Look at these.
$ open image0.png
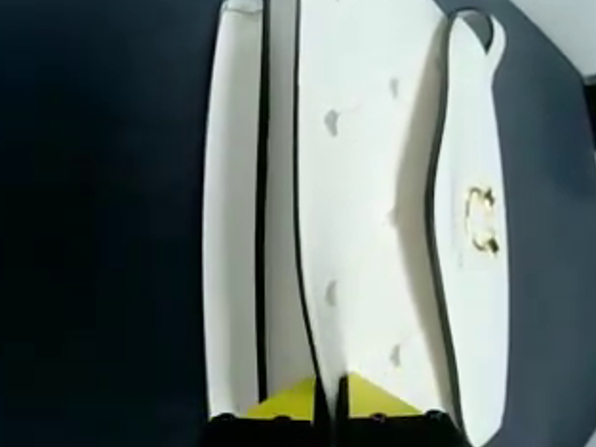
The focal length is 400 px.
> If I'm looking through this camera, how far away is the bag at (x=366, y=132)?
123 mm
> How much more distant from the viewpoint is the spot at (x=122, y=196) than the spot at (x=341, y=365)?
22 mm
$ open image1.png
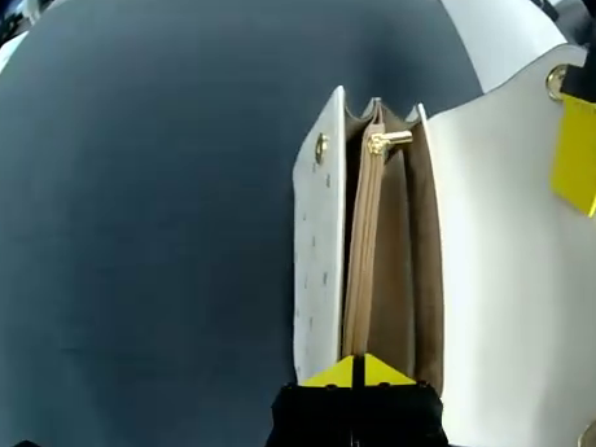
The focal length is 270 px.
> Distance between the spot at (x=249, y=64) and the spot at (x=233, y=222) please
183 mm
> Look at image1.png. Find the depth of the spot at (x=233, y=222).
231 mm
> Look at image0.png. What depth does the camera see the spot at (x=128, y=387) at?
122 mm
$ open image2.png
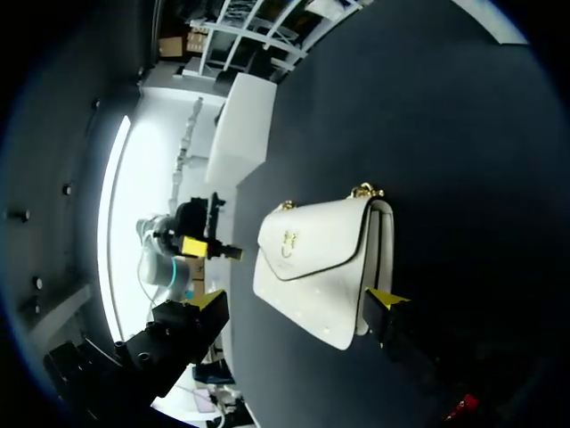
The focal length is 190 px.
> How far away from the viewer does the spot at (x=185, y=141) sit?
1754 mm
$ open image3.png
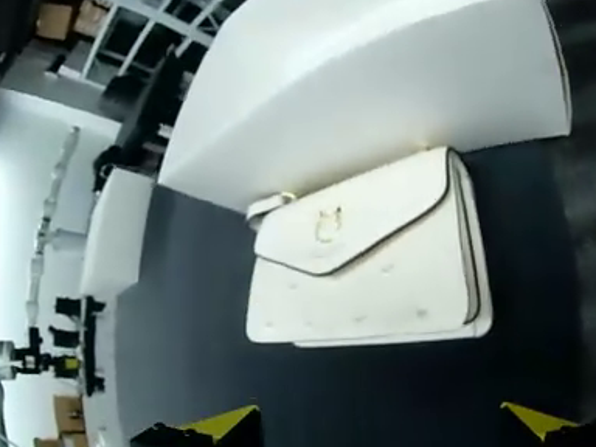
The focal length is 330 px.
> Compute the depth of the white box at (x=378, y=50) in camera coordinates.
173 mm
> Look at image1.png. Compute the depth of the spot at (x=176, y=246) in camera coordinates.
218 mm
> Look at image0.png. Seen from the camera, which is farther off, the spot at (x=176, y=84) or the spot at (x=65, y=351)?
the spot at (x=176, y=84)
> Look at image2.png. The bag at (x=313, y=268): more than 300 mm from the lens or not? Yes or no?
no
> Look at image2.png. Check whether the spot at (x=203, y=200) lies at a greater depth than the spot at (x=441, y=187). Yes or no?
yes
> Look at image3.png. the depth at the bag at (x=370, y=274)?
212 mm
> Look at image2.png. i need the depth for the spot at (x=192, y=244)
258 mm
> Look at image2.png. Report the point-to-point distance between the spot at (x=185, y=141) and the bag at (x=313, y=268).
2239 mm
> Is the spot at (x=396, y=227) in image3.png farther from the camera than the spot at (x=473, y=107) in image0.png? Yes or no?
yes
